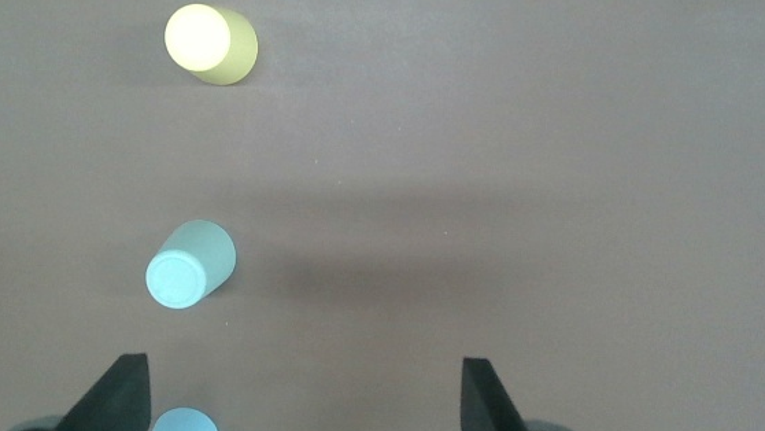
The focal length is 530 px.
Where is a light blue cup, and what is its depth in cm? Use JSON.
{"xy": [195, 262], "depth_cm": 48.0}
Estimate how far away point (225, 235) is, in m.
0.559
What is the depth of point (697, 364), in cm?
57.4
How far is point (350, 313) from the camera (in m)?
0.573
